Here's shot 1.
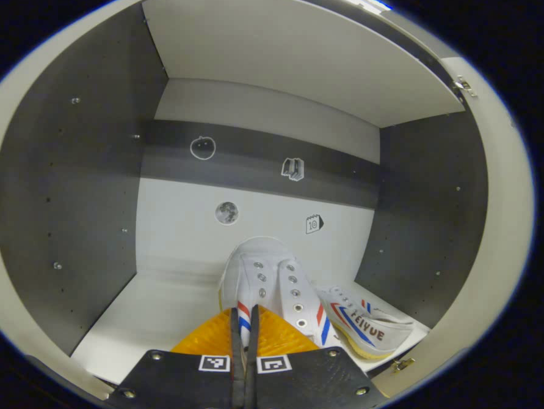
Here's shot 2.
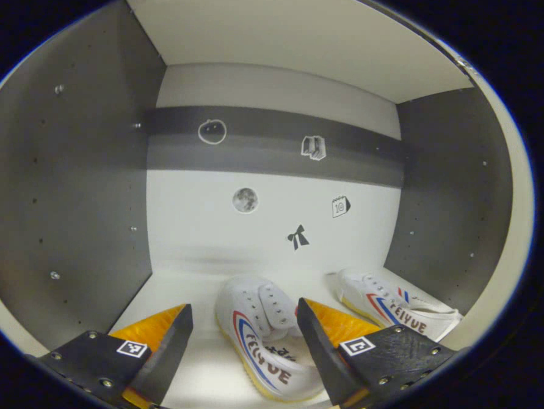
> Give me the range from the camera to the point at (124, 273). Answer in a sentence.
The point at (124, 273) is at a depth of 0.216m.
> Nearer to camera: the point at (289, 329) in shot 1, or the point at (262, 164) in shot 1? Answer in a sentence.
From the camera's viewpoint, the closer of the point at (289, 329) in shot 1 and the point at (262, 164) in shot 1 is the point at (289, 329) in shot 1.
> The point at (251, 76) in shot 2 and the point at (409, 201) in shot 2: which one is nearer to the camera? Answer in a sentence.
Of the point at (251, 76) in shot 2 and the point at (409, 201) in shot 2, the shallower in depth is the point at (251, 76) in shot 2.
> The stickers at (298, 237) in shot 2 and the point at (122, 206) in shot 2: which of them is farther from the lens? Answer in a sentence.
Depth comparison of the stickers at (298, 237) in shot 2 and the point at (122, 206) in shot 2: the farther is the stickers at (298, 237) in shot 2.
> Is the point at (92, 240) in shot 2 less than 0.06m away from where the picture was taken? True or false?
False.
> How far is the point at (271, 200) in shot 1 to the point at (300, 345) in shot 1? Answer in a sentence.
Measured point to point, the point at (271, 200) in shot 1 and the point at (300, 345) in shot 1 are 0.283m apart.
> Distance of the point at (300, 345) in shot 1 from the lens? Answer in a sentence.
Relative to the camera, the point at (300, 345) in shot 1 sits at a depth of 0.078m.
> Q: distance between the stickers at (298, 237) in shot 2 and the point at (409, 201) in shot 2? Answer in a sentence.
The distance of the stickers at (298, 237) in shot 2 from the point at (409, 201) in shot 2 is about 0.277m.
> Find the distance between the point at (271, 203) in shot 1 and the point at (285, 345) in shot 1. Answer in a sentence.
The point at (271, 203) in shot 1 and the point at (285, 345) in shot 1 sit about 0.281m from each other.
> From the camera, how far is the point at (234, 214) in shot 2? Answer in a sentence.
Along the camera's viewing axis, the point at (234, 214) in shot 2 is 0.344m out.
